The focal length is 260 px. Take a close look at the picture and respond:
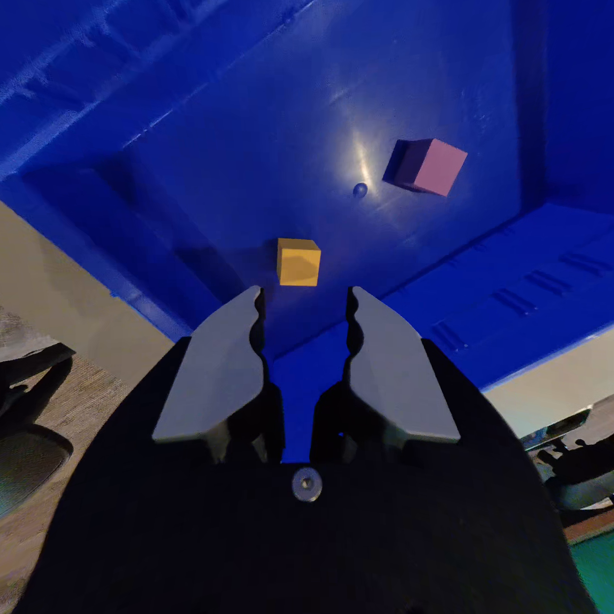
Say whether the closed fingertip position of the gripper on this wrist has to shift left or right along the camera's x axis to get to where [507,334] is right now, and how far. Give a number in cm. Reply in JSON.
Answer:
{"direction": "right", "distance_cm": 12.2}

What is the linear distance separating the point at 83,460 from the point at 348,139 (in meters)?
0.19

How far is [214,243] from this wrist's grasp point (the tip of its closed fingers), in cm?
8.0

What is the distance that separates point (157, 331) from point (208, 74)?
17.1 centimetres

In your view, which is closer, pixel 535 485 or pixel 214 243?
pixel 535 485

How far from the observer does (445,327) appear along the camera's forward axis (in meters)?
0.18

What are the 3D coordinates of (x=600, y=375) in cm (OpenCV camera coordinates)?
(40.5, 9.5, 35.6)

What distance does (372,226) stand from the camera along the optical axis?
191 mm

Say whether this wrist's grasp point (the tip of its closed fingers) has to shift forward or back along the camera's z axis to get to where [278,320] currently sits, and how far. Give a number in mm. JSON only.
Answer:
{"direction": "forward", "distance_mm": 73}

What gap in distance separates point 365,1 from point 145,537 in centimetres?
22.0

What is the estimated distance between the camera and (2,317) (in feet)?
0.95

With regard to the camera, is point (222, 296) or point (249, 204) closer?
point (249, 204)

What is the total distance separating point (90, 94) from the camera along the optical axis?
9.2 centimetres

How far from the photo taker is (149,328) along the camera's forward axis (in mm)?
202

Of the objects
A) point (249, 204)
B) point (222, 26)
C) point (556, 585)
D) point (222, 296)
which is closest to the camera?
point (556, 585)

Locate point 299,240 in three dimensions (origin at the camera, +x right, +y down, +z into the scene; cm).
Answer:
(-0.5, -4.7, 18.1)

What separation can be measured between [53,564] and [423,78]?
9.26 inches

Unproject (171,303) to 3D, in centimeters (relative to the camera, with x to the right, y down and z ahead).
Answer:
(-7.9, -0.2, 15.0)

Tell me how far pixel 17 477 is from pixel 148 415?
374 millimetres

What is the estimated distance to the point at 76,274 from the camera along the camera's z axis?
173mm

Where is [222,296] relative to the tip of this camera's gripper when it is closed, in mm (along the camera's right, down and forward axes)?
(-65, 0, 53)

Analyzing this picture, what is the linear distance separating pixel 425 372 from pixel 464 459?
1.02 inches

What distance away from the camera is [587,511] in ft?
3.44

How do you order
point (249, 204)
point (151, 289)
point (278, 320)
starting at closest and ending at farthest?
point (151, 289)
point (249, 204)
point (278, 320)

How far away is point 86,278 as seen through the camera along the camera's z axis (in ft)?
0.58

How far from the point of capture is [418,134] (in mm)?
166
